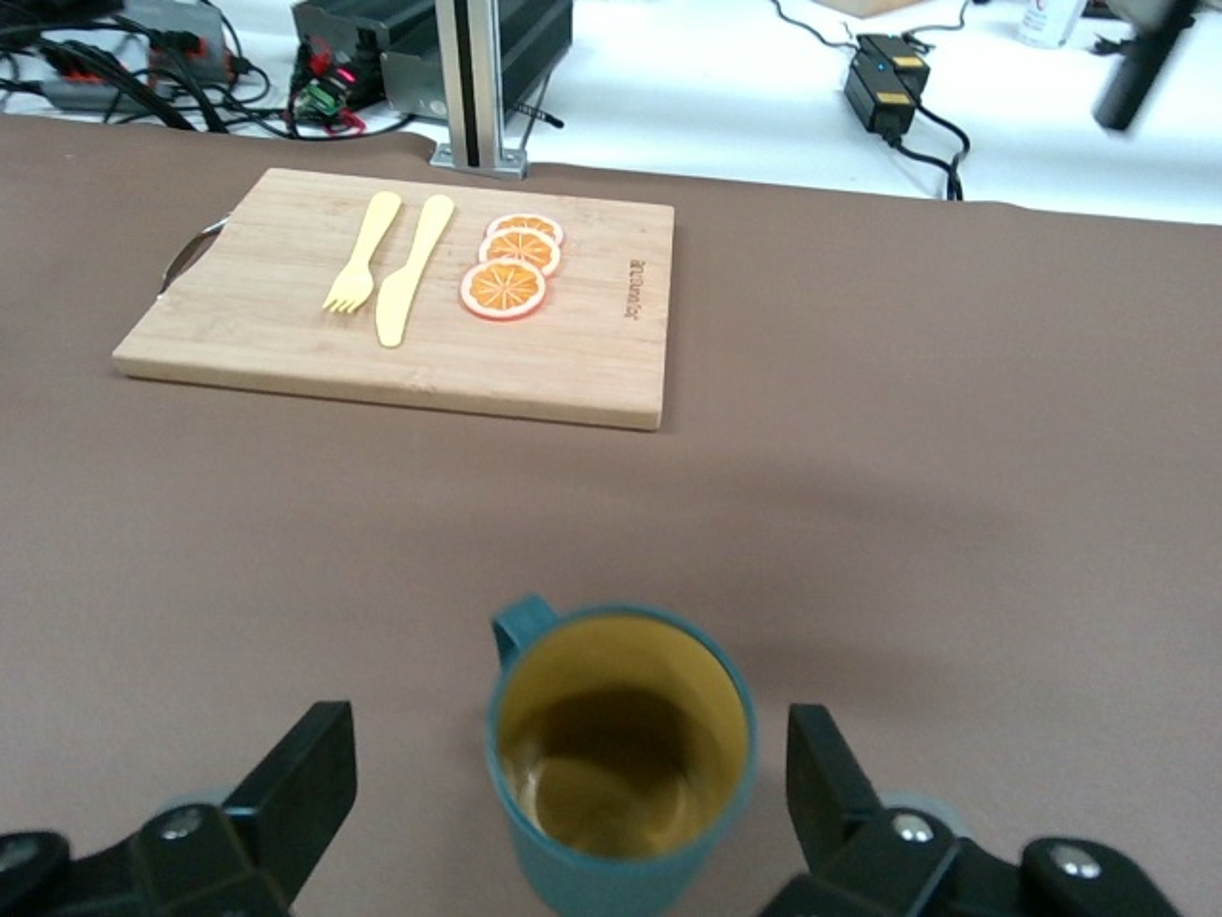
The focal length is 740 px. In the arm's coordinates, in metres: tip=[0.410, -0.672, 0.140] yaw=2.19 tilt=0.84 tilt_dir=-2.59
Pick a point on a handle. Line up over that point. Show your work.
Handle: pixel (524, 621)
Spot straight below the gripper: (565, 905)
Error right in the picture ≈ -0.019 m
Error up in the picture ≈ 0.072 m
Picture right, in the arm's axes = (cos(yaw), sin(yaw)) = (cos(2.19), sin(2.19)) = (-0.580, 0.814)
Picture up, in the arm's axes = (-sin(yaw), cos(yaw)) = (-0.814, -0.580)
Move = error right × picture right + error up × picture up = -0.019 × (-0.580, 0.814) + 0.072 × (-0.814, -0.580) = (-0.048, -0.057) m
Target = tip + move = (0.410, -0.672) + (-0.048, -0.057) = (0.362, -0.729) m
Length of the move = √((-0.048)² + (-0.057)²) = 0.075 m
Lined up before moving (within 0.02 m)? 0.075 ≥ 0.02, so no
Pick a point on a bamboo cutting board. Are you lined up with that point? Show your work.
Bamboo cutting board: pixel (239, 323)
Spot straight below the gripper: (565, 905)
Error right in the picture ≈ -0.215 m
Error up in the picture ≈ 0.313 m
Picture right, in the arm's axes = (cos(yaw), sin(yaw)) = (cos(2.19), sin(2.19)) = (-0.580, 0.814)
Picture up, in the arm's axes = (-sin(yaw), cos(yaw)) = (-0.814, -0.580)
Move = error right × picture right + error up × picture up = -0.215 × (-0.580, 0.814) + 0.313 × (-0.814, -0.580) = (-0.130, -0.357) m
Target = tip + move = (0.410, -0.672) + (-0.130, -0.357) = (0.280, -1.029) m
Length of the move = √((-0.130)² + (-0.357)²) = 0.380 m
Lined up (within 0.02 m)? 0.380 ≥ 0.02, so no
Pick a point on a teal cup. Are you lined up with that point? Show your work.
Teal cup: pixel (621, 717)
Spot straight below the gripper: (565, 905)
Error right in the picture ≈ 0.019 m
Error up in the picture ≈ 0.058 m
Picture right, in the arm's axes = (cos(yaw), sin(yaw)) = (cos(2.19), sin(2.19)) = (-0.580, 0.814)
Picture up, in the arm's axes = (-sin(yaw), cos(yaw)) = (-0.814, -0.580)
Move = error right × picture right + error up × picture up = 0.019 × (-0.580, 0.814) + 0.058 × (-0.814, -0.580) = (-0.058, -0.018) m
Target = tip + move = (0.410, -0.672) + (-0.058, -0.018) = (0.352, -0.690) m
Length of the move = √((-0.058)² + (-0.018)²) = 0.061 m
Lined up (within 0.02 m)? 0.061 ≥ 0.02, so no
